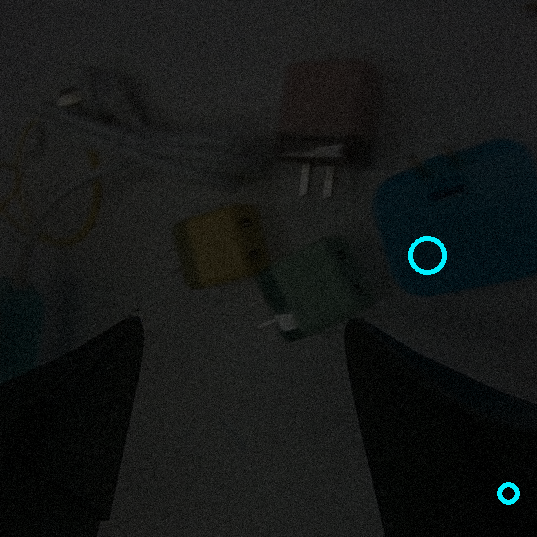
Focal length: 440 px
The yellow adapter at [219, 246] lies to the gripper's left.
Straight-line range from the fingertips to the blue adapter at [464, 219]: 9.9 centimeters.
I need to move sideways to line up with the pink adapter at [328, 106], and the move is 3.7 centimeters to the right.
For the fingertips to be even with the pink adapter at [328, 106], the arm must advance 10.1 centimeters.
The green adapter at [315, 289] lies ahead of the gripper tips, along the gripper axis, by 4.7 centimeters.
